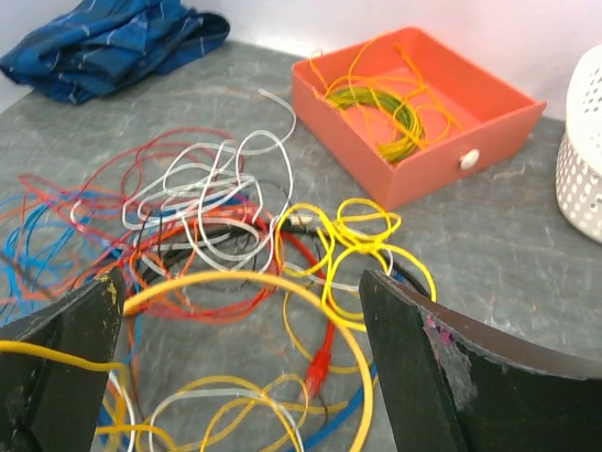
To avoid the orange tray @ (459, 154), the gripper should sidestep left.
Since the orange tray @ (459, 154) won't move, the white basket @ (578, 167) must go to the left in the image to meet it.
